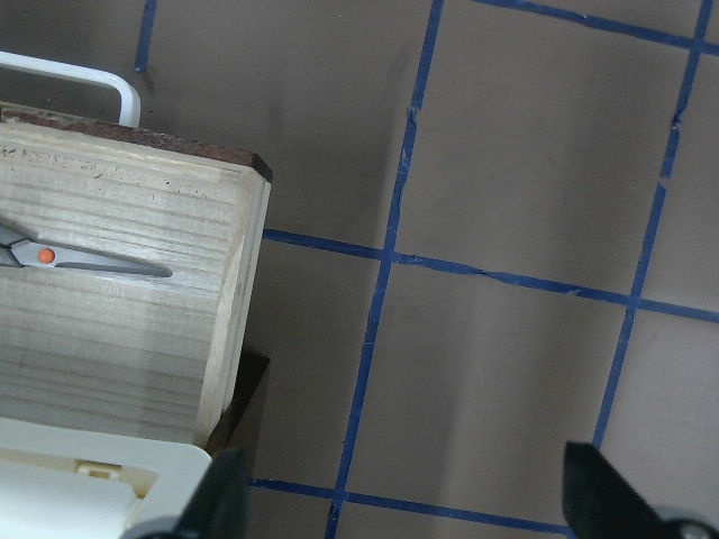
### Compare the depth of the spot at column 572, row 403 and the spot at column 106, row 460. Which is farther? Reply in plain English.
Between the spot at column 572, row 403 and the spot at column 106, row 460, the more distant from the lens is the spot at column 572, row 403.

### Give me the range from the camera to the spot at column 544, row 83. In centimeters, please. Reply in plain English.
The spot at column 544, row 83 appears at a camera distance of 46.7 cm.

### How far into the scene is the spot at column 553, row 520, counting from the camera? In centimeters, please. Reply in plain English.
Judging by eye, the spot at column 553, row 520 is 52.1 cm from the camera.

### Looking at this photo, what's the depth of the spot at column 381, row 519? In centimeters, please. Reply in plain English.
The scene depth at the spot at column 381, row 519 is 51.4 cm.

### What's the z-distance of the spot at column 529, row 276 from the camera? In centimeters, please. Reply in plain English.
The scene depth at the spot at column 529, row 276 is 48.9 cm.

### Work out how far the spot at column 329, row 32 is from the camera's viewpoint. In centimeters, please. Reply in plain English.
The spot at column 329, row 32 appears at a camera distance of 45.6 cm.

